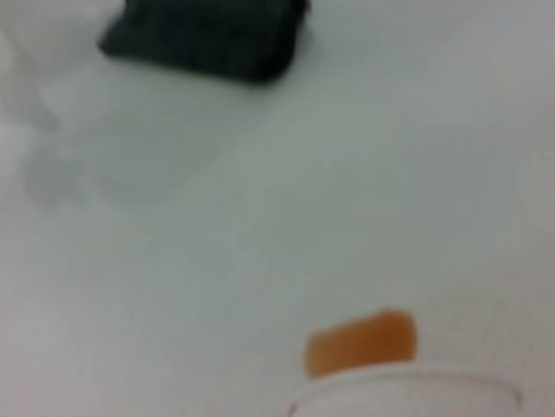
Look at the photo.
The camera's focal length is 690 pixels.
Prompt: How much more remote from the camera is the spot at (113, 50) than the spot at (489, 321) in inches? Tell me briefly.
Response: By about 5.3 inches.

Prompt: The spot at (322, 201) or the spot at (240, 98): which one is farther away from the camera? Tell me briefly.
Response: The spot at (240, 98) is further.

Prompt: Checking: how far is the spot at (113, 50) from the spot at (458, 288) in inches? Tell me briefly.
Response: Approximately 9.9 inches.

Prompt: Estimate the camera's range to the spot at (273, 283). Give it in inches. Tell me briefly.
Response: Close to 12.2 inches.

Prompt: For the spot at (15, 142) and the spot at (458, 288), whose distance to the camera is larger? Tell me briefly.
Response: The spot at (15, 142) is more distant.

